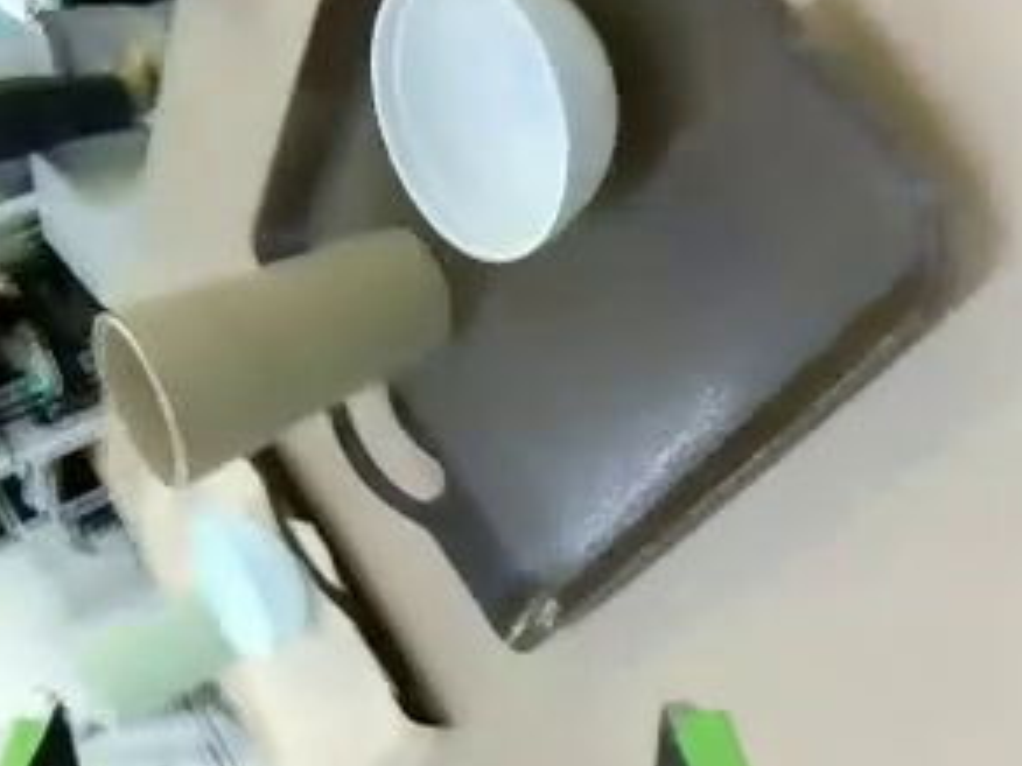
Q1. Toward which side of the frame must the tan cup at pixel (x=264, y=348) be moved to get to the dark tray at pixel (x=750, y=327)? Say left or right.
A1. right

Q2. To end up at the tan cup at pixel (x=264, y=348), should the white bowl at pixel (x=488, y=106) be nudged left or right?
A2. left

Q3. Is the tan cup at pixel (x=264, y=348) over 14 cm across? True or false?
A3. false

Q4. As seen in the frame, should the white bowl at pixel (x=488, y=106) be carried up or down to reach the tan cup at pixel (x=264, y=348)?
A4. down

